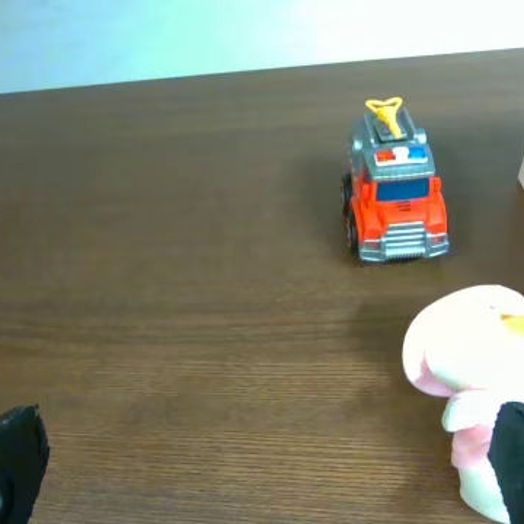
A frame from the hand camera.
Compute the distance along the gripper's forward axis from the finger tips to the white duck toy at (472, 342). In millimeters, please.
Approx. 106 mm.

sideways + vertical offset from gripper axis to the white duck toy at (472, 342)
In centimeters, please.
You'd move 9.1 cm right and 5.5 cm down.

